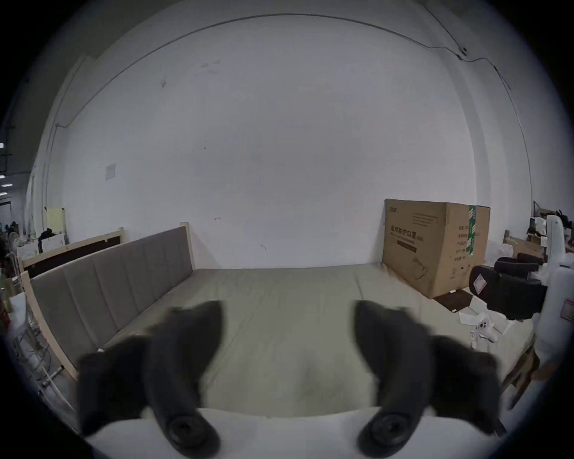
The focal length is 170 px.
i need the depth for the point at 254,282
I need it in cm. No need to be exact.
100 centimetres
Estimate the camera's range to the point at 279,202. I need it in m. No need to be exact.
1.16 metres
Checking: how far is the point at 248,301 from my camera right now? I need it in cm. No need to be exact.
79 centimetres
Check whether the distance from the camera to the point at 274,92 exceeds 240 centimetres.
No
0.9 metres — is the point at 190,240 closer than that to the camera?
No
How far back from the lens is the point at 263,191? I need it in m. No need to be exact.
1.15 metres
